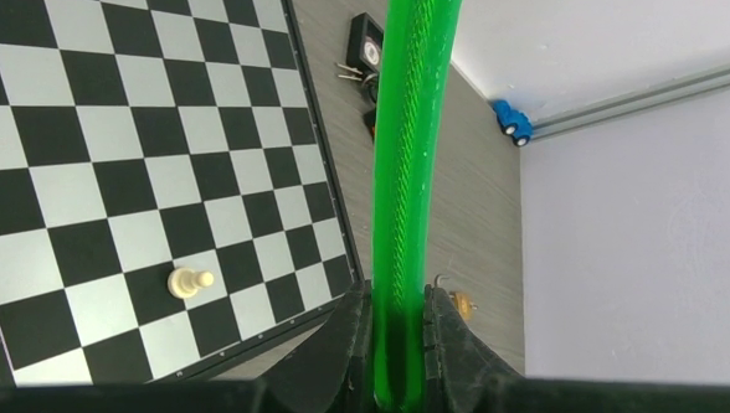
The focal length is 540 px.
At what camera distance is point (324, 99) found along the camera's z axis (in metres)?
0.569

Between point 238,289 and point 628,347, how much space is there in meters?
0.628

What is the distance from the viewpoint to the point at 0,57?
31.9cm

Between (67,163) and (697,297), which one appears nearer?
(67,163)

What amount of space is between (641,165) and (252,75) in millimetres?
681

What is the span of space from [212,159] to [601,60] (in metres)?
0.667

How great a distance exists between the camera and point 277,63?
0.495 metres

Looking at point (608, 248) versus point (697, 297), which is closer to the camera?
point (697, 297)

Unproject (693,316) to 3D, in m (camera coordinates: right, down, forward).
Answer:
(0.475, 0.159, 0.732)

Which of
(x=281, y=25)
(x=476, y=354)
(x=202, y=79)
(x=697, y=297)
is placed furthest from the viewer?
(x=697, y=297)

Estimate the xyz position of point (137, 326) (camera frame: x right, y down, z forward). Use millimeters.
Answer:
(-143, 76, 344)

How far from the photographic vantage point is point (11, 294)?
0.970 ft

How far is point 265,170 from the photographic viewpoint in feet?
1.497

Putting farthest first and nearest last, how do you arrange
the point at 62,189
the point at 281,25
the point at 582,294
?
1. the point at 582,294
2. the point at 281,25
3. the point at 62,189

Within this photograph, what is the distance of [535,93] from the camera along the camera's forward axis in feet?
3.015

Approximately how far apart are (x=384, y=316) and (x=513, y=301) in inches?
30.45

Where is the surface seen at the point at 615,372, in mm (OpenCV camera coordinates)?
(377, 251, 768)

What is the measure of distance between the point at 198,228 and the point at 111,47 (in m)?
0.132

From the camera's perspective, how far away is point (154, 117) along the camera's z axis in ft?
1.266

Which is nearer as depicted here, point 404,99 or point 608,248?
point 404,99

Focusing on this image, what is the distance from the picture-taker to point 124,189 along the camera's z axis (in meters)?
0.357

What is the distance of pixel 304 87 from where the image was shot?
0.519m

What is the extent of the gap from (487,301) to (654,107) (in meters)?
0.452
